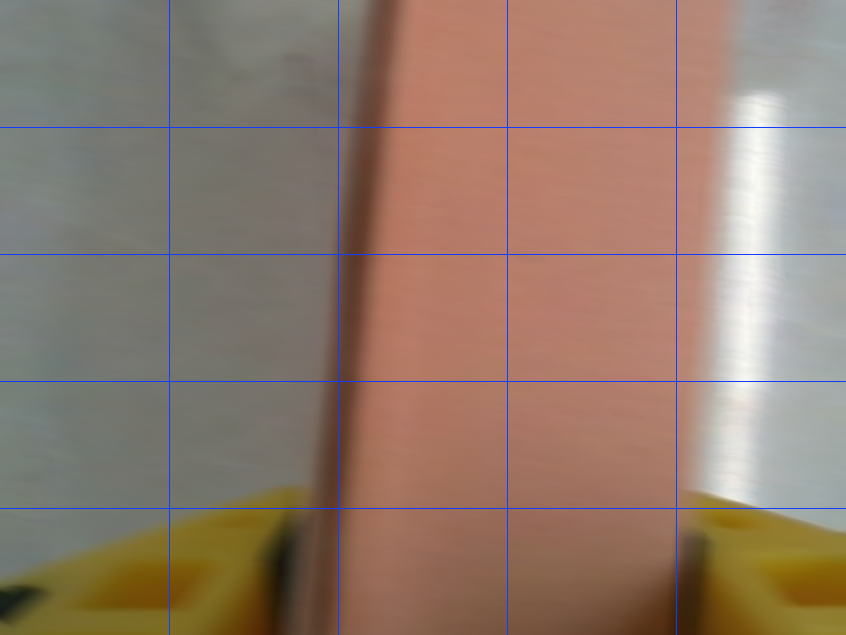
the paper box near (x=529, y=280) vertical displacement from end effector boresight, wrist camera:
up by 0.043 m
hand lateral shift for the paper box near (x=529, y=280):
right by 0.004 m
